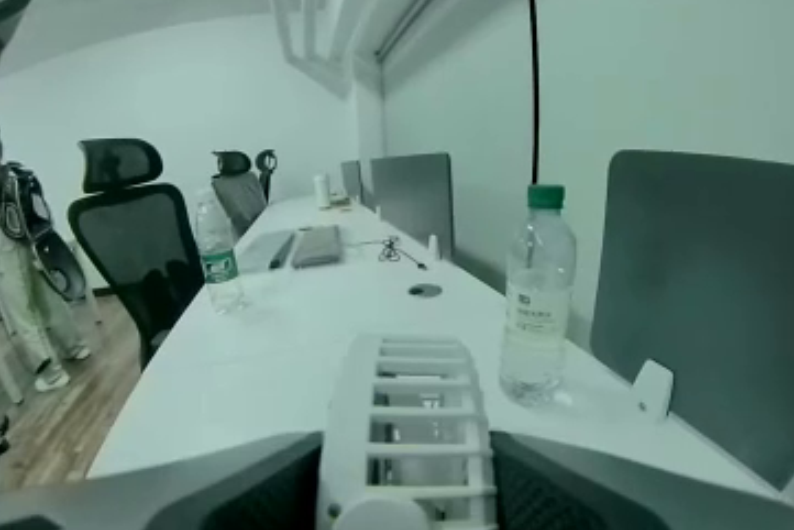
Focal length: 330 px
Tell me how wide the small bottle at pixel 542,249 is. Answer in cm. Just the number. 5.9
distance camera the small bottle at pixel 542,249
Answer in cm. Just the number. 27.6
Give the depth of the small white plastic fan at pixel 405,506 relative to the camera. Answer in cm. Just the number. 6.8
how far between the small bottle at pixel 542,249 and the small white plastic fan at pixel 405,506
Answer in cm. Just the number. 24.8
